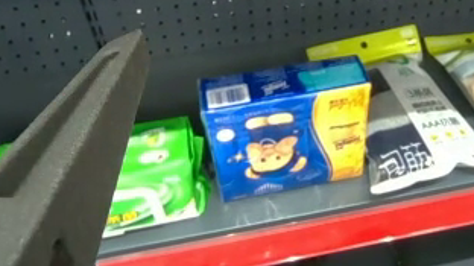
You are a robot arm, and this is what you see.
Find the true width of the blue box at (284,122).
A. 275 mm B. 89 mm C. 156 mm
C
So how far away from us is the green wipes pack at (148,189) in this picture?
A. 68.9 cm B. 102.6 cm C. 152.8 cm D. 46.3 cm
D
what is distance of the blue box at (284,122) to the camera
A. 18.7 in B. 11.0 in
A
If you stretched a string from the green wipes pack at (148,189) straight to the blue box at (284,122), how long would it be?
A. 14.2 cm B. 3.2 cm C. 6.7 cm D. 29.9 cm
A
